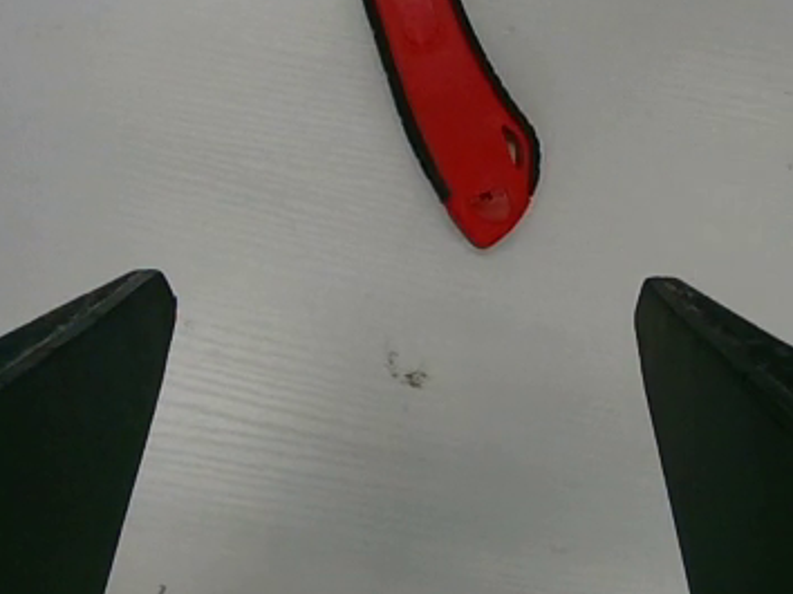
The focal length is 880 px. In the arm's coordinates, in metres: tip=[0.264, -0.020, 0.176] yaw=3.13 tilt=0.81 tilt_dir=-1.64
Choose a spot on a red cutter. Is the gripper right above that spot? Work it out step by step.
Red cutter: pixel (426, 23)
Spot straight below the gripper: (393, 207)
Gap right in the image ~ 0.010 m
Gap up in the image ~ 0.062 m
Image right, in the arm's axes = (cos(yaw), sin(yaw)) = (cos(3.13), sin(3.13)) = (-1.000, 0.012)
Image up, in the arm's axes = (-sin(yaw), cos(yaw)) = (-0.012, -1.000)
Move = gap right * image right + gap up * image up = 0.010 * (-1.000, 0.012) + 0.062 * (-0.012, -1.000) = (-0.011, -0.062) m
New position = tip + move = (0.264, -0.020) + (-0.011, -0.062) = (0.253, -0.082) m
Length of the move = sqrt((-0.011)**2 + (-0.062)**2) = 0.063 m
Lined up (within 0.02 m)? 0.063 >= 0.02, so no
